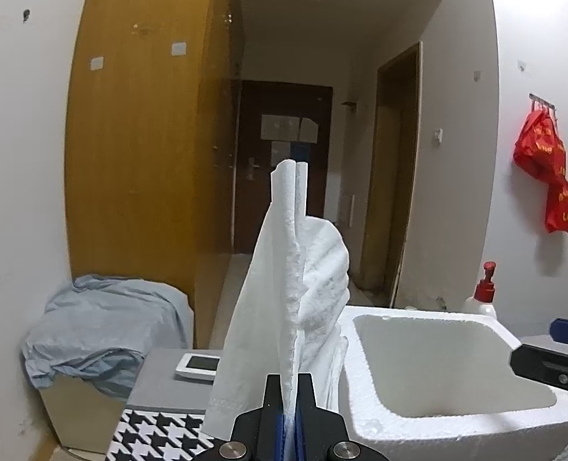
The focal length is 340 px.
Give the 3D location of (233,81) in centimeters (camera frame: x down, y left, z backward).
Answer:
(-135.5, 44.4, -278.5)

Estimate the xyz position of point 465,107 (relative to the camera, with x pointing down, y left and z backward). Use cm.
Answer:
(-69.0, -92.4, -149.3)

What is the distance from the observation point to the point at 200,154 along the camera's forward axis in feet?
4.67

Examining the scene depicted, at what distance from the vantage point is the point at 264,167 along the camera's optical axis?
381.7 cm

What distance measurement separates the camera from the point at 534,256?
4.483 feet

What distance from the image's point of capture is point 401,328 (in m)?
0.29

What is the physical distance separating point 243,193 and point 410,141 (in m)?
2.08

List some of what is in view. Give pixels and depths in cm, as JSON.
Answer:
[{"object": "white tissue sheet", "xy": [285, 294], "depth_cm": 10.7}]

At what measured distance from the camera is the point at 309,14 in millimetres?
2758

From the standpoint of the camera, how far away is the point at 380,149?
2.77m

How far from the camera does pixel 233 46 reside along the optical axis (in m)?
2.31

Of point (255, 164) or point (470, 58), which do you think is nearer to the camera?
point (470, 58)

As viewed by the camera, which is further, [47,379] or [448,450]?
[47,379]

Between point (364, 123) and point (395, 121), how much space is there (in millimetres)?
420

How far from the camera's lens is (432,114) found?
183.3 centimetres

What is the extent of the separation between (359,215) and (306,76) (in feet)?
5.97

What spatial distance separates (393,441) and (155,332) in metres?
1.04

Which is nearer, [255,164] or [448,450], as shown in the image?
[448,450]
